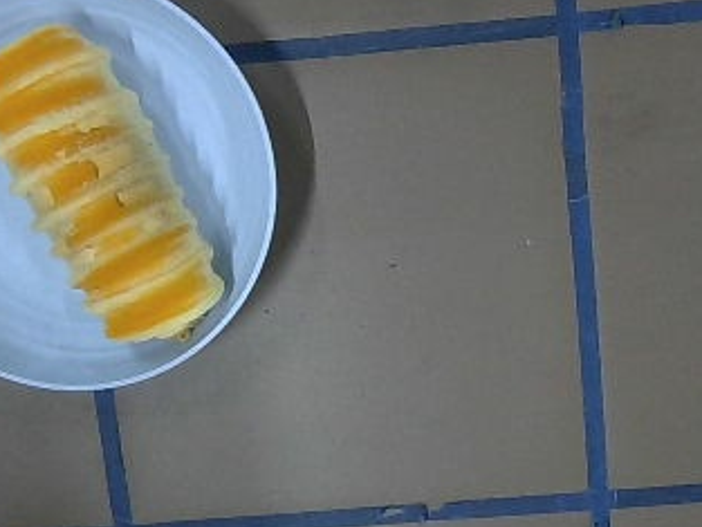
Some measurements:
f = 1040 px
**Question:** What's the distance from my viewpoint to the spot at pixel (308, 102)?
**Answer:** 51.0 cm.

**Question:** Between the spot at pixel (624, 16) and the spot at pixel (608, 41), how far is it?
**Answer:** 1.4 cm.

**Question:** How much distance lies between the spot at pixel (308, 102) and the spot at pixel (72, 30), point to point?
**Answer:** 11.2 cm.

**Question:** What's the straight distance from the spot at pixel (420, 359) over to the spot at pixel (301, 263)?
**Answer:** 7.6 cm.

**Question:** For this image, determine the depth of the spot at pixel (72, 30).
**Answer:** 49.8 cm.

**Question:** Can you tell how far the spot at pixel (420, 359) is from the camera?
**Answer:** 52.6 cm.

